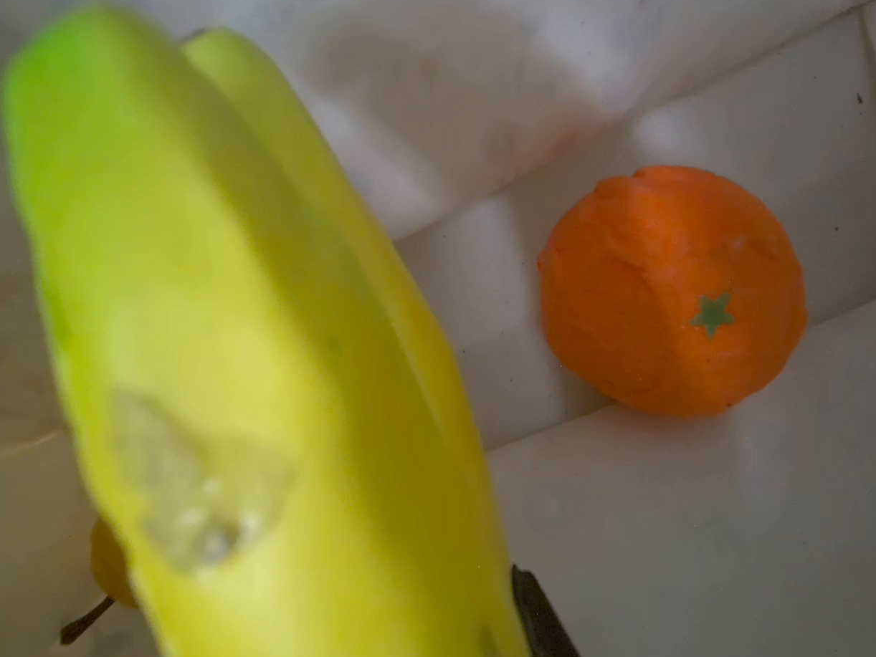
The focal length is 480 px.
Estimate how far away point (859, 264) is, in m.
0.17
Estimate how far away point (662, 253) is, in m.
0.13
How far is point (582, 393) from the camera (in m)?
0.18
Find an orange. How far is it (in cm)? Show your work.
Location: (674, 294)
Edges: (559, 220), (786, 362)
Size in the image = √((786 − 559)² + (362 − 220)²) = 268 px
Actual size ≈ 7.3 cm
Distance = focal length × actual size ÷ size in the image = 480 × 7.3 ÷ 268 = 13.1 cm
